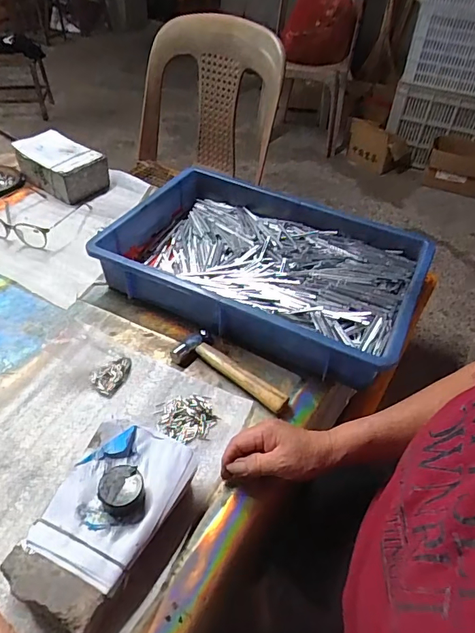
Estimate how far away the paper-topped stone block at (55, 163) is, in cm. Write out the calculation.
Opposite edges: (12, 142), (108, 189)
True size ≈ 20.4 cm
Size in the image = √((108 - 12)² + (189 - 142)²) = 107 px
Focal length ≈ 450 px
Distance from the camera = focal length · true size / size in the image = 450 · 20.4 / 107 = 85.8 cm
